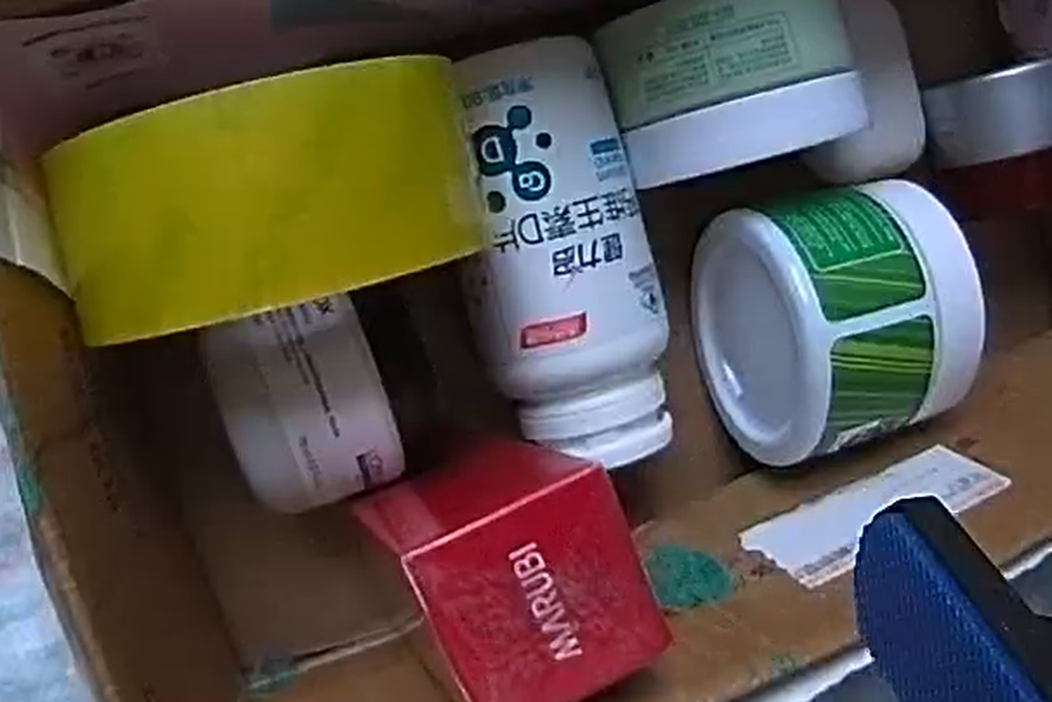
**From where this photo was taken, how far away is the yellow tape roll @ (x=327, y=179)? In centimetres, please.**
19.6 cm

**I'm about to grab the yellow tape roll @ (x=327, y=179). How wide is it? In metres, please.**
0.040 m

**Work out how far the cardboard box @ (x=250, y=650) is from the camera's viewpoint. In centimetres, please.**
26.4 cm

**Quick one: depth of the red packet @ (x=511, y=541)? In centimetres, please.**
17.8 cm

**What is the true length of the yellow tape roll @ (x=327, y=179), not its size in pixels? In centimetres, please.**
8.4 cm

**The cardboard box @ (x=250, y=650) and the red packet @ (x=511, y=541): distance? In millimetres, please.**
120 mm

